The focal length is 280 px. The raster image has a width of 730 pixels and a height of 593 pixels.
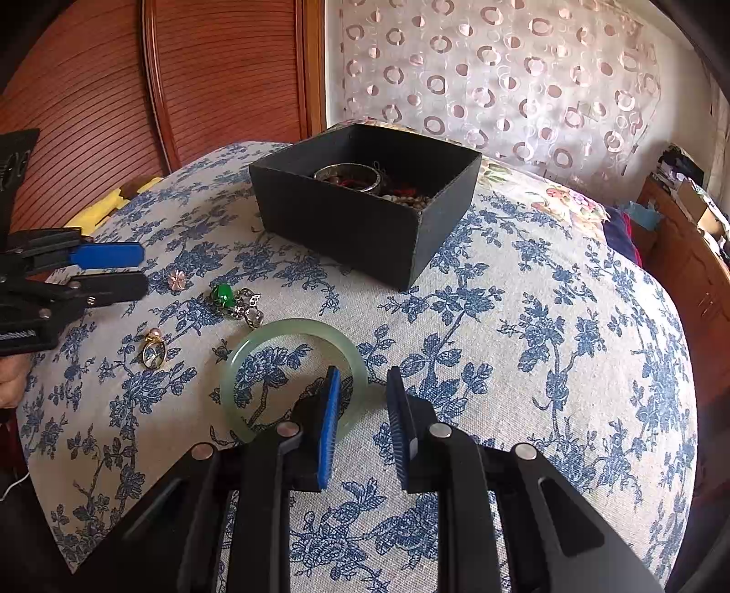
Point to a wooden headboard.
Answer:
(159, 91)

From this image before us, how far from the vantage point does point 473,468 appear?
59mm

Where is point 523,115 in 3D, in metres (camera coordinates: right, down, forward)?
(1.045, -1.259, 1.288)

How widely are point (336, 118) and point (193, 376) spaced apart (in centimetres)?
241.3

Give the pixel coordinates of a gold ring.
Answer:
(154, 349)

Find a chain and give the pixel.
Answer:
[240, 299]

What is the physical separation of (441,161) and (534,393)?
0.190 metres

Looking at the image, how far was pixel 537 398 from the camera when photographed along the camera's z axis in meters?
0.122

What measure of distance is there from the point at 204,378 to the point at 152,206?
0.270 metres

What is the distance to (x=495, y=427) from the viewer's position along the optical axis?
0.114 meters

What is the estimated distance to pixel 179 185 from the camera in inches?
11.25

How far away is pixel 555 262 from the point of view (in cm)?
19.1

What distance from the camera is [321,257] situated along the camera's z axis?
18.6 centimetres

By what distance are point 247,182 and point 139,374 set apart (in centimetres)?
23.0

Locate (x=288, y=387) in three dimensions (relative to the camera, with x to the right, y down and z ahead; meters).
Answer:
(-0.036, 0.038, 0.128)

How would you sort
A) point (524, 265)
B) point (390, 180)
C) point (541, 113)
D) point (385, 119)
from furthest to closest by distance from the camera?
1. point (385, 119)
2. point (541, 113)
3. point (390, 180)
4. point (524, 265)

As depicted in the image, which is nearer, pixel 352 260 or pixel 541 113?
pixel 352 260

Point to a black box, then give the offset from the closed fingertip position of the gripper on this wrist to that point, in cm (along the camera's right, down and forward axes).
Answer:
[365,215], offset (0.0, -8.5, 1.1)

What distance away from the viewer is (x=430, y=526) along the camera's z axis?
87mm

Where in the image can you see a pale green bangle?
(292, 374)

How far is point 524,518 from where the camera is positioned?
4.4 centimetres

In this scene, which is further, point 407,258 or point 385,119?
point 385,119
